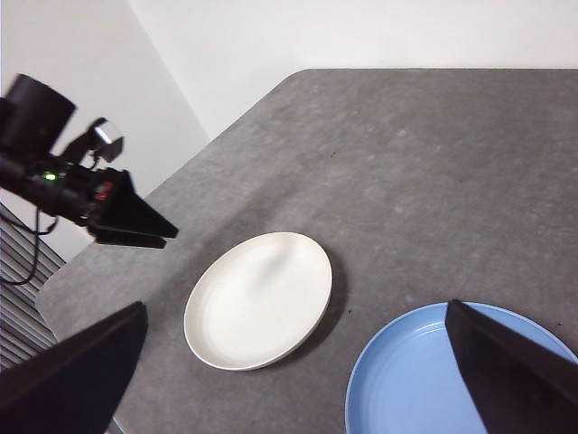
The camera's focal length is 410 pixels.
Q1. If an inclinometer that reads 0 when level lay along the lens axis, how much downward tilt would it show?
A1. approximately 39 deg

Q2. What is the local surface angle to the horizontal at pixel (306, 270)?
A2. approximately 18 deg

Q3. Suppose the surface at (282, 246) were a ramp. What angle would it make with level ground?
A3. approximately 30 deg

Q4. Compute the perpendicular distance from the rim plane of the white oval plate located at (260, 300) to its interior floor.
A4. approximately 2.0 centimetres

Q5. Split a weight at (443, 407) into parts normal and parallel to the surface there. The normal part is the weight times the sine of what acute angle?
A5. approximately 87 deg

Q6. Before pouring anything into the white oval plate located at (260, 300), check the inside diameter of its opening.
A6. approximately 19.1 centimetres

